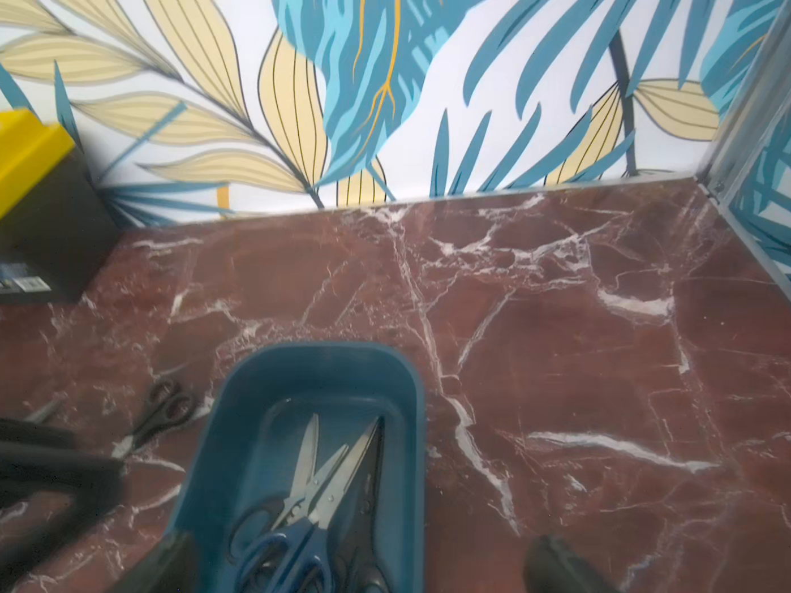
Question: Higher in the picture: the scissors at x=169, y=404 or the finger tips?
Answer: The scissors at x=169, y=404

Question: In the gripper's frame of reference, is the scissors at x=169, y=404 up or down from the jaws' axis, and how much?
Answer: 14.7 cm down

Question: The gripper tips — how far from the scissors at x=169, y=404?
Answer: Approx. 35.5 cm

